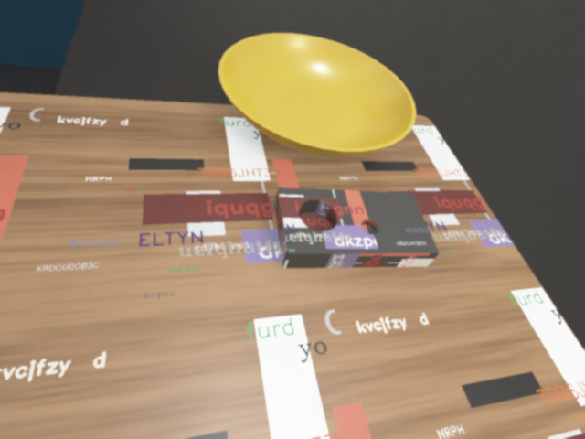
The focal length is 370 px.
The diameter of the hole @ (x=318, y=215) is 27 millimetres.
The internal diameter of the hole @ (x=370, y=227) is 13 millimetres.
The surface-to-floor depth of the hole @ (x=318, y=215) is 14 millimetres.
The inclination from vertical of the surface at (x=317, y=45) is 30°.
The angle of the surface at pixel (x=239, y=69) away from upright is 43°.
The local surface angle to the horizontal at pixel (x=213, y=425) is 0°.
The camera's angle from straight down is 41°.
